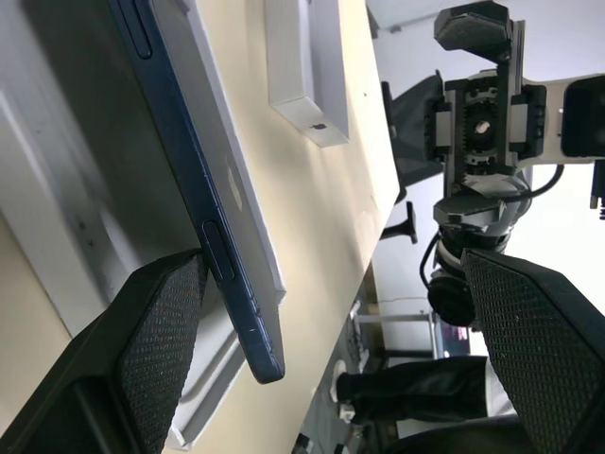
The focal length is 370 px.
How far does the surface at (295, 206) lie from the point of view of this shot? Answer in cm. 32.6cm.
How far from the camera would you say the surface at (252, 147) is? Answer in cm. 27.2cm.
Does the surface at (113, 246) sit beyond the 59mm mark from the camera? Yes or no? Yes.
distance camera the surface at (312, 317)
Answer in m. 0.322m.
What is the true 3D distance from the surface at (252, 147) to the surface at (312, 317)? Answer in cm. 15.2cm.
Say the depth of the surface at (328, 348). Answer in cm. 34.3cm.
